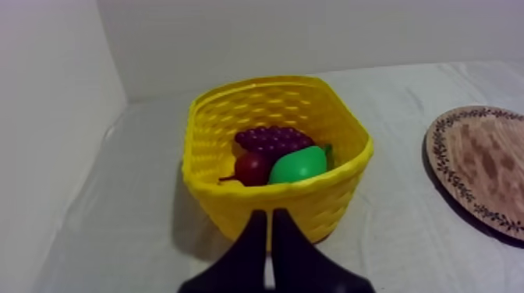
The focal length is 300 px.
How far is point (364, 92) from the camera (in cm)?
59.1
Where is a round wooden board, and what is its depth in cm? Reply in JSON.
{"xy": [479, 167], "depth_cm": 35.5}
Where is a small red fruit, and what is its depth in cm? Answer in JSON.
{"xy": [253, 167], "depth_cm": 37.9}
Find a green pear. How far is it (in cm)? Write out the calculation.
Position in the image: (299, 165)
Edges: (270, 175), (325, 156)
Size in pixels = √((325 − 270)² + (175 − 156)²) = 58 px
Physical size ≈ 7.4 cm
Depth = focal length × physical size ÷ size in pixels = 300 × 7.4 ÷ 58 = 38.3 cm
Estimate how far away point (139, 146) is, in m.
0.56
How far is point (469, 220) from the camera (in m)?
0.30
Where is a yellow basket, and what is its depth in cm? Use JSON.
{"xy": [204, 125], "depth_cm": 41.7}
